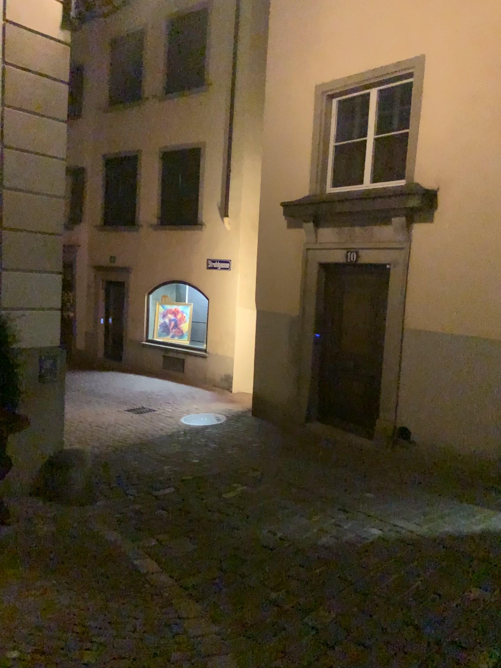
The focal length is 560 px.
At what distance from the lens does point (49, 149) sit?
4578mm

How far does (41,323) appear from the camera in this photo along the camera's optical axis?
4.66 meters

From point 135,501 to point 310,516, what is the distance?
4.88 ft

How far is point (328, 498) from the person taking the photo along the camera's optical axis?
499 cm

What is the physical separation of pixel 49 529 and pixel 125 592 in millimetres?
1053

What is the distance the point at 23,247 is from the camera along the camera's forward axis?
4484 mm

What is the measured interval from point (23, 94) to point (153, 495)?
351cm

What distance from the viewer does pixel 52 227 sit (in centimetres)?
462

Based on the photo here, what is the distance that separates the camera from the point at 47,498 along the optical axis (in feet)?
15.1

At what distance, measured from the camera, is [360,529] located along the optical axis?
4297 mm

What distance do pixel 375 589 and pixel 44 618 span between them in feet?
6.21

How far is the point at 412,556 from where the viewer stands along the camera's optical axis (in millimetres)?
3855

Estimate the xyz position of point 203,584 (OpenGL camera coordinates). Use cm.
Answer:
(-28, -157, -338)

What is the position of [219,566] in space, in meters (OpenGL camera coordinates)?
(-0.20, -1.56, -3.63)

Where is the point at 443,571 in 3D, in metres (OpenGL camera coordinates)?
(1.27, -1.61, -3.64)

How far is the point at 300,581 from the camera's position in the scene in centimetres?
345
